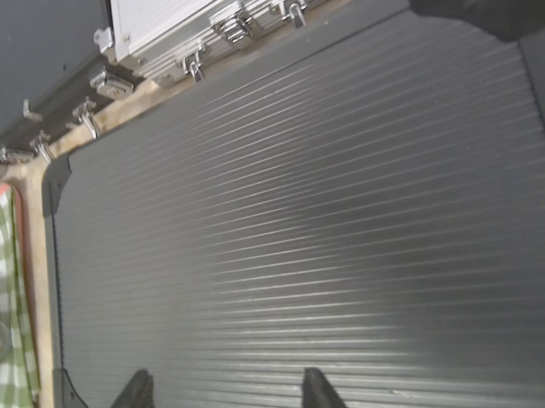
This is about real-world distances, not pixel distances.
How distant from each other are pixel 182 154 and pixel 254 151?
0.158 feet

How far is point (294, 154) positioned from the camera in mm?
154

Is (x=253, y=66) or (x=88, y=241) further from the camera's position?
(x=88, y=241)

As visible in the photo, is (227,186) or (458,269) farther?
(227,186)

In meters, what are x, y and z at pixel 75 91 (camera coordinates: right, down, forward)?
(-0.205, -0.109, 0.291)

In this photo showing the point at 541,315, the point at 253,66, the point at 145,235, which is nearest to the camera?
the point at 541,315

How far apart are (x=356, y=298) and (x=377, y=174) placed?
50 millimetres

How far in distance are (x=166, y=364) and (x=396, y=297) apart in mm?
130

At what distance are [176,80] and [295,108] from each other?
0.618ft

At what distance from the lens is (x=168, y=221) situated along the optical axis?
0.182 metres

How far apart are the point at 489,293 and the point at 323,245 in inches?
2.37

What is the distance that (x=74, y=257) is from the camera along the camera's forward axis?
0.697 ft

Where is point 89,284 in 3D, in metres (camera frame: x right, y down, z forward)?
(-0.130, 0.053, 0.205)

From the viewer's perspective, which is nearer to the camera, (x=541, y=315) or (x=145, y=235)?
(x=541, y=315)

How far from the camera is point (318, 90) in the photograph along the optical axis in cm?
15.0

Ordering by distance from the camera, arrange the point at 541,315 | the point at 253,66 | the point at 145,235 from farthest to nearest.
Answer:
the point at 145,235 → the point at 253,66 → the point at 541,315

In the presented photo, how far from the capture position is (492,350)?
122 millimetres

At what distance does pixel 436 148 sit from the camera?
13.2 cm

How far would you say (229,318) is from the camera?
0.164 metres

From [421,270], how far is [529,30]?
0.089 meters

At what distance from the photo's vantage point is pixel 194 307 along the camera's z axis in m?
0.172

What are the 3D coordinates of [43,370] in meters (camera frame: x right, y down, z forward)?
(-0.303, 0.205, 0.377)

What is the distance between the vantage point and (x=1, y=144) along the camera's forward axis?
1.118 ft
